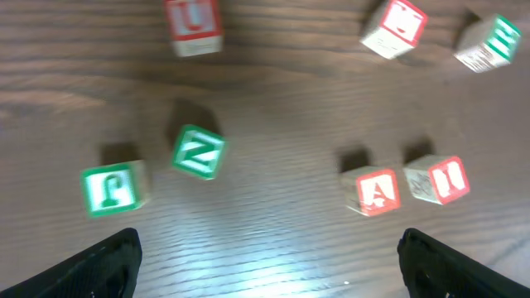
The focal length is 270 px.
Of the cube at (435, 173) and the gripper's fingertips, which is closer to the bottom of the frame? the gripper's fingertips
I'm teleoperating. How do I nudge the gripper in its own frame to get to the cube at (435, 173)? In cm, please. right: 13.2, down: 3.7, forward: 10.9
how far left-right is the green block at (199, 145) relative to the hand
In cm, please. left: 4.3
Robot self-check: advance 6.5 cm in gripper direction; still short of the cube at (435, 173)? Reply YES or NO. YES
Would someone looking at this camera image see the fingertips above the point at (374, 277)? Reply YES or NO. YES
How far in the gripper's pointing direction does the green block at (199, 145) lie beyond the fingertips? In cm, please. 8.8
